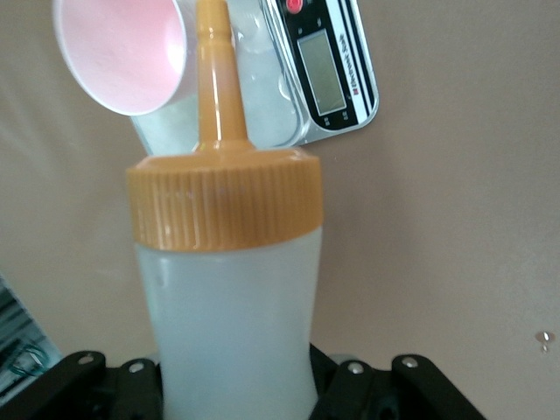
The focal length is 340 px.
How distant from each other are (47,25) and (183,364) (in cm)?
36.5

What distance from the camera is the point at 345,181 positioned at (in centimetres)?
29.6

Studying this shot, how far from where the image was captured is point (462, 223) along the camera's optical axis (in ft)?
0.92

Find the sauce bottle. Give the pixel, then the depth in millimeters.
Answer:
(230,315), 92 millimeters

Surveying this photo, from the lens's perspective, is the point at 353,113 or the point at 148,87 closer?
the point at 148,87

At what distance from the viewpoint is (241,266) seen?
3.45 inches

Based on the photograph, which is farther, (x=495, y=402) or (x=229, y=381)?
(x=495, y=402)

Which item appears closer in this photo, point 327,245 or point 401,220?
point 401,220

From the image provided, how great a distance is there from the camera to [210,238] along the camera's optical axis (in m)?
0.08

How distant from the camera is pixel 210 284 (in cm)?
8.9

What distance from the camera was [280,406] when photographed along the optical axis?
10.0 cm

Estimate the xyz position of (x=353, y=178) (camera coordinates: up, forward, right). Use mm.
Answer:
(29, 292, 62)

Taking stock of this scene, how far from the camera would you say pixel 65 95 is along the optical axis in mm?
344

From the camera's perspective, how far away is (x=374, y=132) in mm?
270

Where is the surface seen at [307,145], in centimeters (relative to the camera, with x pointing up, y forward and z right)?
(5.7, 29.1, 2.2)

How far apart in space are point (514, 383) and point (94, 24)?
0.46 metres

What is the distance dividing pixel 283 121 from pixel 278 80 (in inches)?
1.12

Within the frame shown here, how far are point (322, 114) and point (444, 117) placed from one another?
0.298ft
